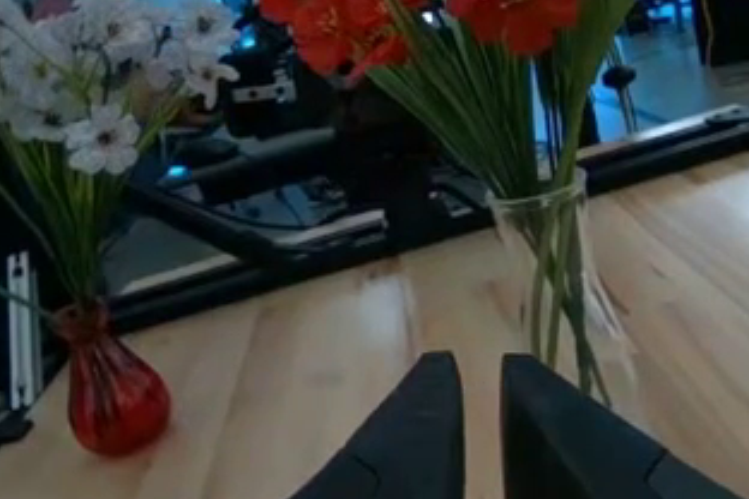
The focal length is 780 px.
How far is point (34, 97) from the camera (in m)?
0.412
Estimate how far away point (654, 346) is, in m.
0.465
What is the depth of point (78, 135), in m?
0.382
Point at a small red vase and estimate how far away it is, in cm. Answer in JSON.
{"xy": [118, 392], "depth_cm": 52.7}
